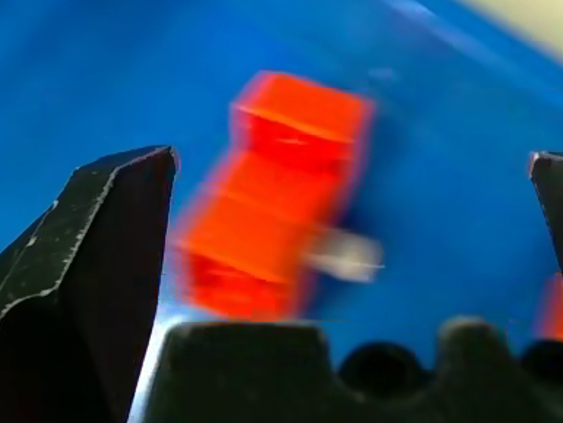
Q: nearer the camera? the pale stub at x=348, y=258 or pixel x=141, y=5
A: pale stub at x=348, y=258
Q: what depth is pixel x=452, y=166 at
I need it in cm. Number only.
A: 17.8
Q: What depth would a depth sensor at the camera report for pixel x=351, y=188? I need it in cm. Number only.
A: 18.1
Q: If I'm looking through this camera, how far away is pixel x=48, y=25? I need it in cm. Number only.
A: 21.3
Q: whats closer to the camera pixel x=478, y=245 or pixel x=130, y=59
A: pixel x=478, y=245
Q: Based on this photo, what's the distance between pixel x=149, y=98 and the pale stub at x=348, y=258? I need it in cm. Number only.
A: 8.9
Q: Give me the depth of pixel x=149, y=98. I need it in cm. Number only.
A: 20.0
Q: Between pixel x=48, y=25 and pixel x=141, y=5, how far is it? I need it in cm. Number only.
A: 3.5
